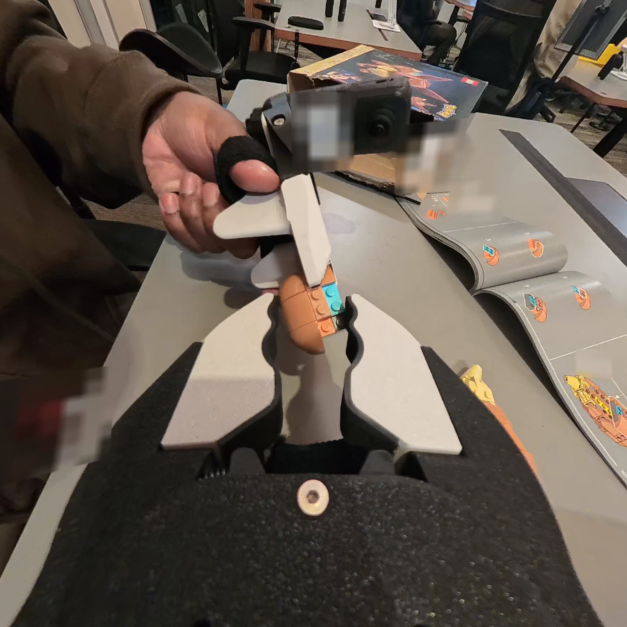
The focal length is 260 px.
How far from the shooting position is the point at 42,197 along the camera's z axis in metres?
0.200

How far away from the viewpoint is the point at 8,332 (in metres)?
0.161

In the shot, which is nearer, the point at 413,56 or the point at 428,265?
the point at 428,265

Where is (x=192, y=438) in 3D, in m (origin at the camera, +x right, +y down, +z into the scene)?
(-0.029, 0.030, 0.063)

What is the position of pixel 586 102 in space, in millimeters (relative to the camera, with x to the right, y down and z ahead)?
(3924, -3033, 3779)

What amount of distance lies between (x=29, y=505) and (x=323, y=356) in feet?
0.699

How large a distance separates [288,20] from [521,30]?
4.079 ft

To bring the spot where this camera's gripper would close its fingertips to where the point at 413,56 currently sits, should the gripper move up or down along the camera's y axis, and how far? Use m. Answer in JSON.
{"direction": "up", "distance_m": 1.309}

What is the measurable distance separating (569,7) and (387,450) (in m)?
2.467

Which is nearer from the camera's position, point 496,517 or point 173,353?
point 496,517

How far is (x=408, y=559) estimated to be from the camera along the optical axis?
4.3 cm

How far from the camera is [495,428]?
68 millimetres

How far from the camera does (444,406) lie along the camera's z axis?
7.3 cm

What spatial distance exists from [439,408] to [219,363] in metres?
0.067

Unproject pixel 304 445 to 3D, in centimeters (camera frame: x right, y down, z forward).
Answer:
(-0.6, 9.1, 18.0)

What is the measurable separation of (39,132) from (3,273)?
0.461 ft

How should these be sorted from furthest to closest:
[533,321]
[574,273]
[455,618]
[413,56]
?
[413,56], [574,273], [533,321], [455,618]

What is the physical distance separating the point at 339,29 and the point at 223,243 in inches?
76.63

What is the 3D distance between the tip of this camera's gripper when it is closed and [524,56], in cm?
226.5

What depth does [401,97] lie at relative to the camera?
0.177 meters

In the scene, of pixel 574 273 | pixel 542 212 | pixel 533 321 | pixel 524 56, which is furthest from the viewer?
pixel 524 56

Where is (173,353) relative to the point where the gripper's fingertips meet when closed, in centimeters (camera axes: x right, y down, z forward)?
(-11.0, 4.0, 6.1)

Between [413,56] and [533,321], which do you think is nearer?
[533,321]

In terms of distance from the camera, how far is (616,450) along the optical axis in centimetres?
20.1

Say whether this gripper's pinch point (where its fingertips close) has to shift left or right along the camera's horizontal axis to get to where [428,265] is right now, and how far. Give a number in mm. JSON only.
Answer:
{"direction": "right", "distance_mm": 130}

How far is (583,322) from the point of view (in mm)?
248

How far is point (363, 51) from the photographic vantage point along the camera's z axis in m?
0.508
